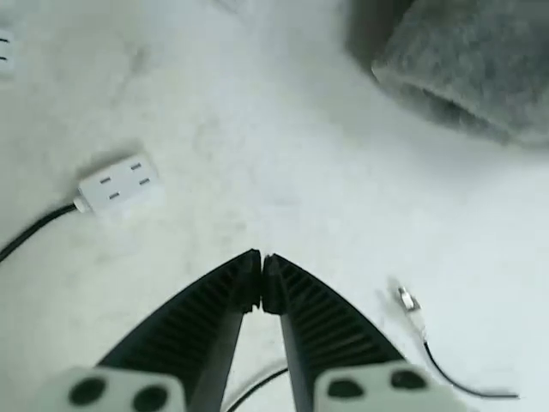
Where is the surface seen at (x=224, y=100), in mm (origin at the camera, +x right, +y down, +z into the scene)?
(-45, -82, 301)

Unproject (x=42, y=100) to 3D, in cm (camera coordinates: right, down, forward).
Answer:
(-16.4, -7.3, 26.7)

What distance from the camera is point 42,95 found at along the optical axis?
267 mm

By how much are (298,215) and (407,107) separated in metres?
0.141

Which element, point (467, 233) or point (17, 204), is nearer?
point (17, 204)

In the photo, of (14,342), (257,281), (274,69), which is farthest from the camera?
(274,69)

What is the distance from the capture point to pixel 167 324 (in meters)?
0.095

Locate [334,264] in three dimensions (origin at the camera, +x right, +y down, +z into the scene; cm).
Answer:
(4.4, 4.9, 32.4)

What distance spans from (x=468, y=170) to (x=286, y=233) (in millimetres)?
186

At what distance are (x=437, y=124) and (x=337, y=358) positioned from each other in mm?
280

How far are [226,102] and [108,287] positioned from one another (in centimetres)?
16.2

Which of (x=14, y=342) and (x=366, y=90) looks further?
(x=366, y=90)

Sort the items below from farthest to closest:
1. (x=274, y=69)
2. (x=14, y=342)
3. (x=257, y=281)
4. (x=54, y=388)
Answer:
1. (x=274, y=69)
2. (x=14, y=342)
3. (x=257, y=281)
4. (x=54, y=388)

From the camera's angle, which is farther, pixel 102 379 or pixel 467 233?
pixel 467 233

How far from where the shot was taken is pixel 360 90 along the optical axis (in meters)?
0.334

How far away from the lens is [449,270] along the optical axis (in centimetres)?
35.4

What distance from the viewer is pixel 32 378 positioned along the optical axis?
26.2 cm

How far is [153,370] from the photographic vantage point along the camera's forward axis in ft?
0.263

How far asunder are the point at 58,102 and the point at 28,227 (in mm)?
88

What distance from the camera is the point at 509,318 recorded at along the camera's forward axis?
0.371 meters

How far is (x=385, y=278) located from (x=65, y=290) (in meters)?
0.249

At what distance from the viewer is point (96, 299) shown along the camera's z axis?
0.898 feet

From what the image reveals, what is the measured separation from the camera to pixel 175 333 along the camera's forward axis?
0.092 m
